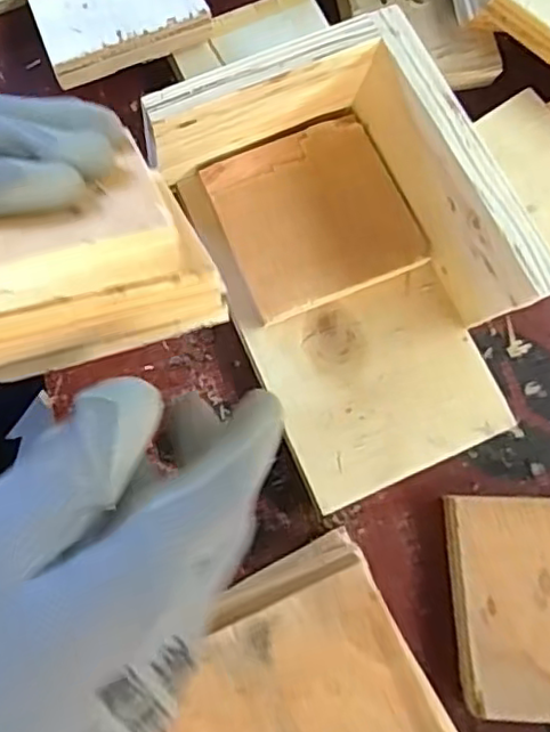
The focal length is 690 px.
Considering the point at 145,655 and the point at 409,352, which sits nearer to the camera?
the point at 145,655

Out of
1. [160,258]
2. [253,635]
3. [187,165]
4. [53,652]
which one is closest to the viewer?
[53,652]

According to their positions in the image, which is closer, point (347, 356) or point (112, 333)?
point (112, 333)

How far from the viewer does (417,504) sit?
0.370 metres

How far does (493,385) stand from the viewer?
362 mm

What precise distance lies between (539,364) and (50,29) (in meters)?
0.314

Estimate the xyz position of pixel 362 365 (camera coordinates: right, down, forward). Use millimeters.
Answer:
(41, -6, 356)

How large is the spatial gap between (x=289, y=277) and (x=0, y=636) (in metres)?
0.197

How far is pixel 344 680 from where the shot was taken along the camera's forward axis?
0.961ft

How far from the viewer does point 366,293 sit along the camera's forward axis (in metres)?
0.359

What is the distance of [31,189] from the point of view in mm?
220

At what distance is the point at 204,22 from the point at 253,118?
75 mm

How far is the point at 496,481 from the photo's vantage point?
1.231ft

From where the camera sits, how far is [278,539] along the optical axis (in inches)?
14.20

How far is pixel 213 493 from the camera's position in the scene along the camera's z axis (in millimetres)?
238

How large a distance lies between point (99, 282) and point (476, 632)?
0.765 feet

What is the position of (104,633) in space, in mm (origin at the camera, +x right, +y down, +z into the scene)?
(-48, 68, 209)

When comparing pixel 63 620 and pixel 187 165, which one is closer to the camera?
pixel 63 620

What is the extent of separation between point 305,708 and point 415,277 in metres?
0.190

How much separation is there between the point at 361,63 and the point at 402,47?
0.071 ft

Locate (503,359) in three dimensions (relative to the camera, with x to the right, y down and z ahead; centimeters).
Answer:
(11.4, -1.1, 38.1)

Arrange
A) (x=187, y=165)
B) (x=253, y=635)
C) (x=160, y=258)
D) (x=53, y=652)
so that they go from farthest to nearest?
(x=187, y=165)
(x=253, y=635)
(x=160, y=258)
(x=53, y=652)

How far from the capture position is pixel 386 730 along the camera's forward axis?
29.3cm
